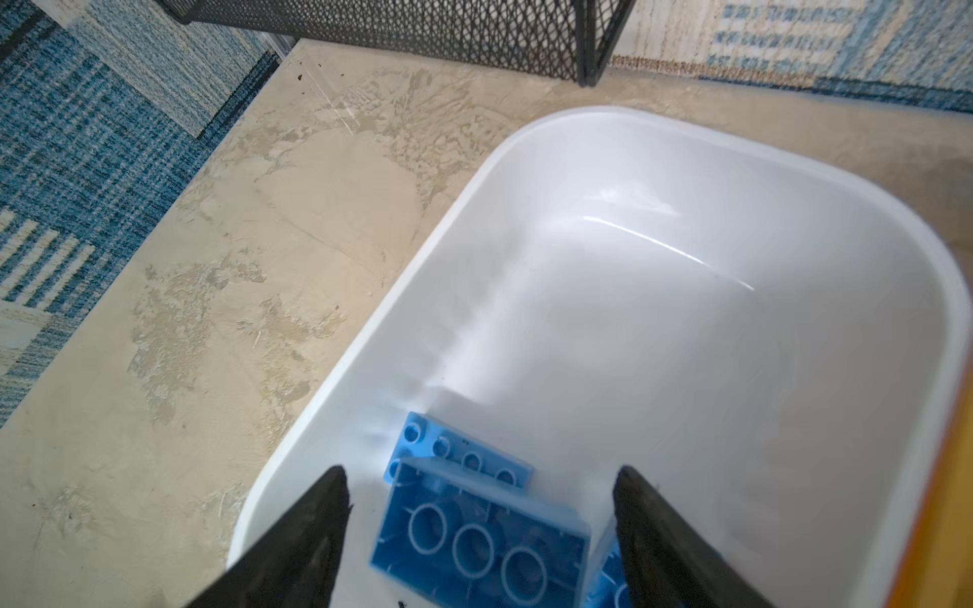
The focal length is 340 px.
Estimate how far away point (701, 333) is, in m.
0.17
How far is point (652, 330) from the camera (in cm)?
17.3
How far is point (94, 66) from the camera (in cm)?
29.9
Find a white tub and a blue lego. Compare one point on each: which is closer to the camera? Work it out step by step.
White tub: pixel (670, 300), depth: about 17.5 cm
Blue lego: pixel (484, 547), depth: about 10.5 cm
Compare the depths: 10.5 < 17.5
Answer: blue lego
